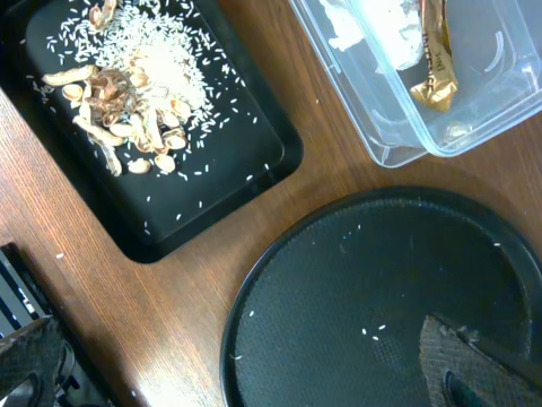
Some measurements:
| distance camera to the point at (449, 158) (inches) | 15.4 |
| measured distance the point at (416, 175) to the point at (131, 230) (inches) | 11.5 |
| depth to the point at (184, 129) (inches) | 13.6 |
